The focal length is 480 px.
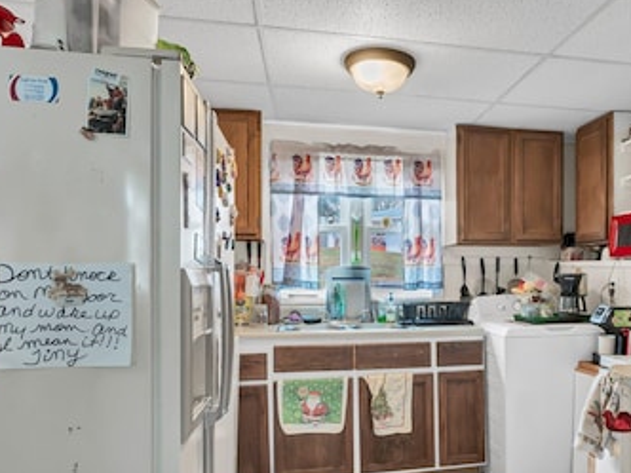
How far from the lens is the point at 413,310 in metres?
3.35

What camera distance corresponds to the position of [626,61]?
7.44 ft

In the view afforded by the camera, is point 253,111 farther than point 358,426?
Yes

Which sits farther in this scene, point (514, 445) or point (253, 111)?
point (253, 111)

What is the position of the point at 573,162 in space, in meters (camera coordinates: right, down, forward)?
(1.98, -0.56, 3.46)

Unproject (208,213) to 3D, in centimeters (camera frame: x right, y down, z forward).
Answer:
(-29, -6, 150)

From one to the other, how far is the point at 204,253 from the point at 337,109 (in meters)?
2.10

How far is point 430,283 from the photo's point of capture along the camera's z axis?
360cm

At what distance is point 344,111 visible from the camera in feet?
10.8

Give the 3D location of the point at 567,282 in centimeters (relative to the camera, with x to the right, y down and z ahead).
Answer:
(177, 32, 310)

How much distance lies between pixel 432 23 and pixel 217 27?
0.92 meters

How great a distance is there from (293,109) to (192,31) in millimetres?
1066

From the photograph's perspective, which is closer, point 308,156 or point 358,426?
point 358,426

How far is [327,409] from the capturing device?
111 inches

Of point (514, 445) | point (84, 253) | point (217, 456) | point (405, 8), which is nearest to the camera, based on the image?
point (84, 253)

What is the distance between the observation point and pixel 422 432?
283 cm

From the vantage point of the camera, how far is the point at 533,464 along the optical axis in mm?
2511

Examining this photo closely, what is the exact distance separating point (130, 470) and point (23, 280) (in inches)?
17.3

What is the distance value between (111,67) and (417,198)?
2.81 metres

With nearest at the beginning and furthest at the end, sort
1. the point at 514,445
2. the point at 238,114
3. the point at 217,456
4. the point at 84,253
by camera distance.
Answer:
the point at 84,253 → the point at 217,456 → the point at 514,445 → the point at 238,114

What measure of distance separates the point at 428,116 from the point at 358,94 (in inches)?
23.8

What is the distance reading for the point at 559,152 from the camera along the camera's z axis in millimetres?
3395

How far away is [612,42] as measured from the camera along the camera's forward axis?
82.7 inches
